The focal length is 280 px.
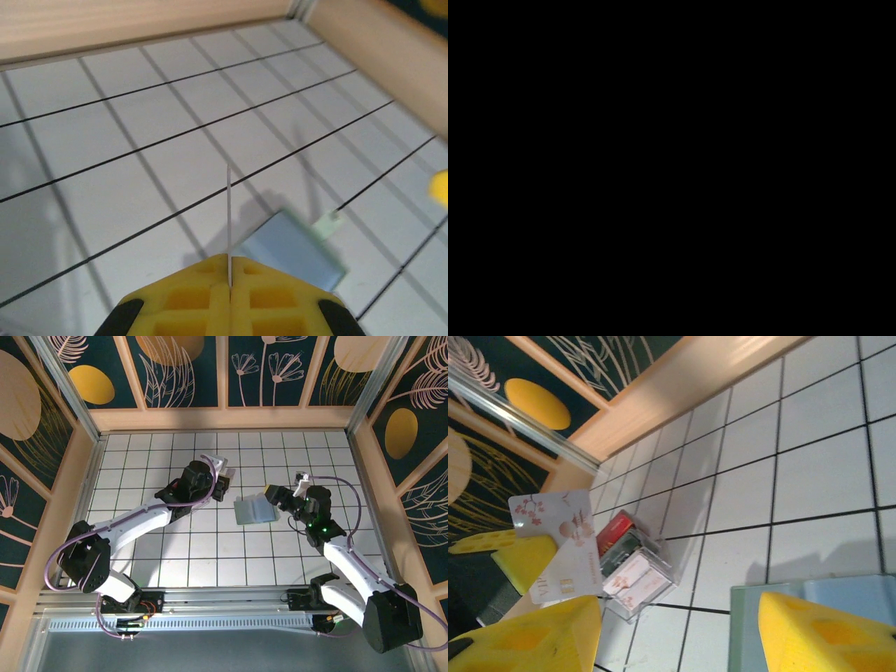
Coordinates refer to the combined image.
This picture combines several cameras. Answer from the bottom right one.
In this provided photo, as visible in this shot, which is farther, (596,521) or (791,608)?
(596,521)

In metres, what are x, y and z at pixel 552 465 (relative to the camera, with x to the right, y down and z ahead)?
(-0.371, -0.128, 0.856)

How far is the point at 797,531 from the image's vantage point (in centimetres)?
28.5

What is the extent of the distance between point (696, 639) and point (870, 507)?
223mm

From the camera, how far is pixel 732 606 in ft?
0.947

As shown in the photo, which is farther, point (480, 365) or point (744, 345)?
point (480, 365)

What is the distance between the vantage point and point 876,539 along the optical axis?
0.753 feet

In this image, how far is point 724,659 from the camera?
27.7 cm

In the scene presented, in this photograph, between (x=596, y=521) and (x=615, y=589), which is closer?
(x=615, y=589)

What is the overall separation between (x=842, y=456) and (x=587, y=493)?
0.258 metres

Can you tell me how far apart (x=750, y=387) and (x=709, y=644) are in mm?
397

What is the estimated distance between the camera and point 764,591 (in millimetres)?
276

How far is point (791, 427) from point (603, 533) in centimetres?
30.9

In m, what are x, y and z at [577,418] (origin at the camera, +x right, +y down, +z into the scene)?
(-0.261, -0.244, 0.765)

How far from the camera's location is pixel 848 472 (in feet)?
0.896

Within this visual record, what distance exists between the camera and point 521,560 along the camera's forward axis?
181 mm

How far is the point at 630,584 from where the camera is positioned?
39.0cm
